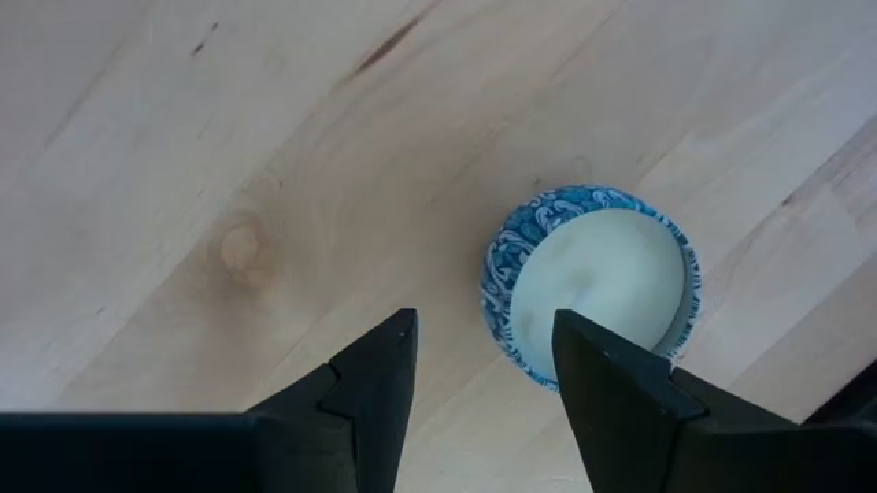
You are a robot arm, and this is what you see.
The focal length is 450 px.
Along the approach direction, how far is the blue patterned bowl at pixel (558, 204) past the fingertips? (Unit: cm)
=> Counting only the direction the gripper points, the blue patterned bowl at pixel (558, 204) is ahead of the jaw tips by 2.4 centimetres.
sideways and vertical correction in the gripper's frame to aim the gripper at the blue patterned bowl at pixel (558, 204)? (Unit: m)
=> In the tool frame, pointing the fingers straight at the blue patterned bowl at pixel (558, 204) calls for a shift of 0.022 metres to the right and 0.025 metres up.
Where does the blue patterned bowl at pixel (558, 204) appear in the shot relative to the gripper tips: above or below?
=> In the shot, the blue patterned bowl at pixel (558, 204) is above the gripper tips.
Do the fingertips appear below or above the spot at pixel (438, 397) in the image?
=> In the image, the fingertips are above the spot at pixel (438, 397).
